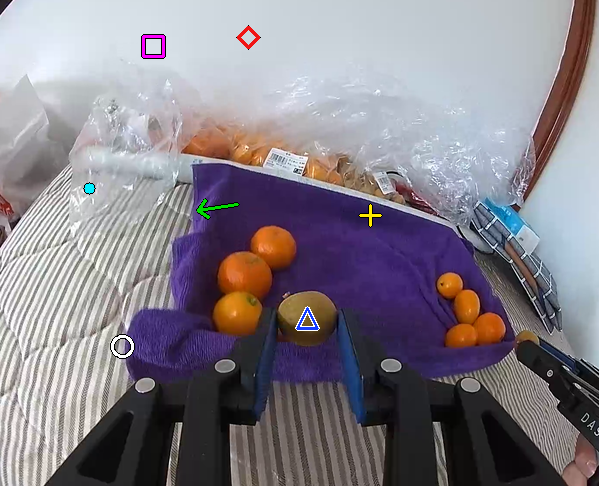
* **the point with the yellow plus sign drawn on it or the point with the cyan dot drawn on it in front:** point with the cyan dot drawn on it
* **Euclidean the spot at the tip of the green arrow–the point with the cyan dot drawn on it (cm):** 11.5
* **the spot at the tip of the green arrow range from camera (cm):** 23.6
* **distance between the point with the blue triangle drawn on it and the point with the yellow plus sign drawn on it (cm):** 24.1
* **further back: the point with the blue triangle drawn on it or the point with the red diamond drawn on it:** point with the red diamond drawn on it
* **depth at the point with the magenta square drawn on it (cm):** 29.3
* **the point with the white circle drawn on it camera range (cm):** 14.3
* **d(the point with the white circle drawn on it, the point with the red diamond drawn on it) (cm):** 42.7
